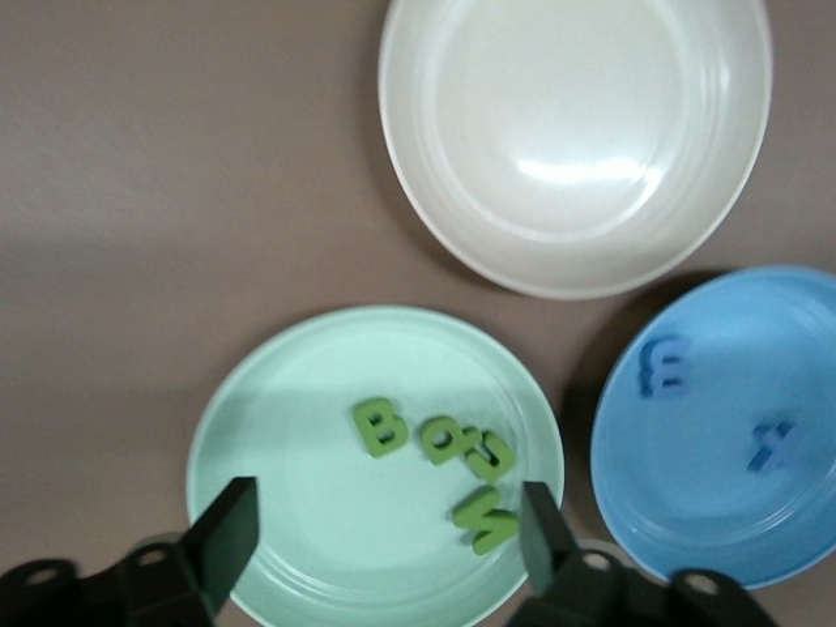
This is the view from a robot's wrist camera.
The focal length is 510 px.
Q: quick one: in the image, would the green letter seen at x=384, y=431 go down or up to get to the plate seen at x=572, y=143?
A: up
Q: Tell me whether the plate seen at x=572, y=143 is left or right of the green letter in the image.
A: right
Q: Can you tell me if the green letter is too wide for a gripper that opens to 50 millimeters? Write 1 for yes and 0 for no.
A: 0
